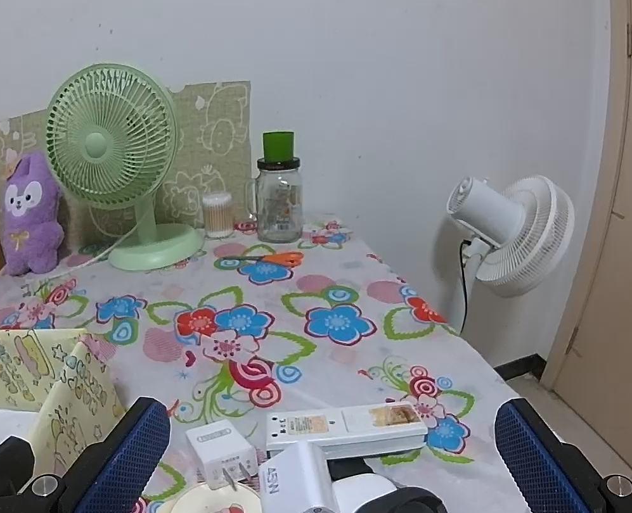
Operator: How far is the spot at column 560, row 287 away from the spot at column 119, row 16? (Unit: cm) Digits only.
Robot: 145.1
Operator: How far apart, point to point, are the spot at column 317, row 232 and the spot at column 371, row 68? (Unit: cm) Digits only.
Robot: 36.5
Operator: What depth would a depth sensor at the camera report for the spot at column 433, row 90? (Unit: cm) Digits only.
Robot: 79.3
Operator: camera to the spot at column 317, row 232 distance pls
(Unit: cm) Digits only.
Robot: 71.8
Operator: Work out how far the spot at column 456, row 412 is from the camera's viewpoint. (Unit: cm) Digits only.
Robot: 31.0
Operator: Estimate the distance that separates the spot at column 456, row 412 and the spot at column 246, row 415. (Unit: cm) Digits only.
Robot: 18.5
